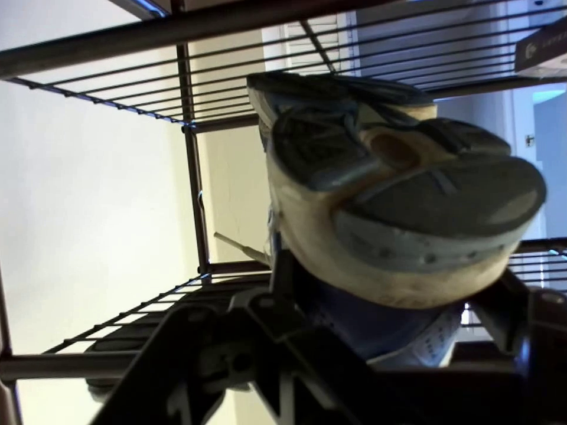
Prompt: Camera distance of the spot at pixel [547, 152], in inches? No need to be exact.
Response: 86 in

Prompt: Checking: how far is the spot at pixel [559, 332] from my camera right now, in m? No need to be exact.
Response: 0.09 m

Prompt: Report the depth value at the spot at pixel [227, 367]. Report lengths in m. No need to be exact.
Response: 0.12 m

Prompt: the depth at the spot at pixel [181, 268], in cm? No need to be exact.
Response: 119 cm

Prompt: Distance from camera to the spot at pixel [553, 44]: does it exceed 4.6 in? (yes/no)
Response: yes

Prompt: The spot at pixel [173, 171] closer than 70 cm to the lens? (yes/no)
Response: no

